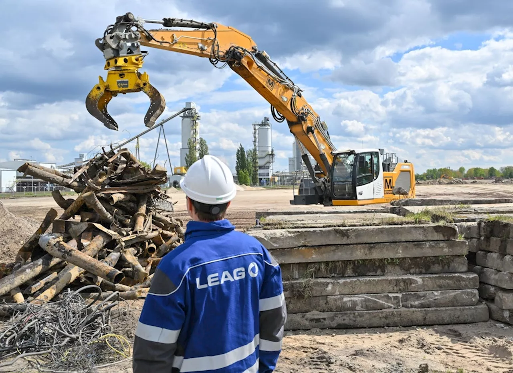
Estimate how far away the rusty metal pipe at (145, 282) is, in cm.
743.0
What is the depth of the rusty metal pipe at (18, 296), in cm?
651.2
